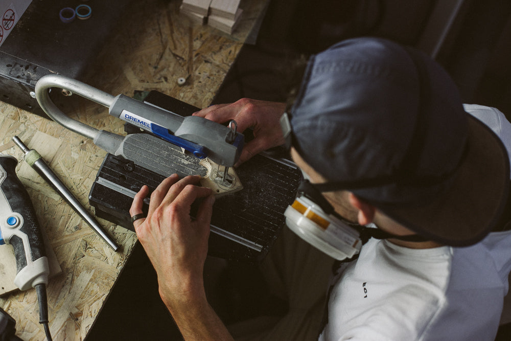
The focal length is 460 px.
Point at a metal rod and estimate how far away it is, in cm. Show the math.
Location: (62, 190)
Opposite edges: (13, 137), (117, 249)
Apparent span = √((117 - 13)² + (249 - 137)²) = 153 px
Actual span ≈ 23.9 cm
Depth = focal length · actual span / apparent span = 460 · 23.9 / 153 = 71.9 cm
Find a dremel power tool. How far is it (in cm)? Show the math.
Location: (147, 120)
Opposite edges: (35, 94), (239, 156)
Apparent span = √((239 - 35)² + (156 - 94)²) = 213 px
Actual span ≈ 30.1 cm
Depth = focal length · actual span / apparent span = 460 · 30.1 / 213 = 65.0 cm
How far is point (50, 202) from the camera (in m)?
0.717
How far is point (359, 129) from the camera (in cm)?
47.0
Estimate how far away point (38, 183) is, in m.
0.728
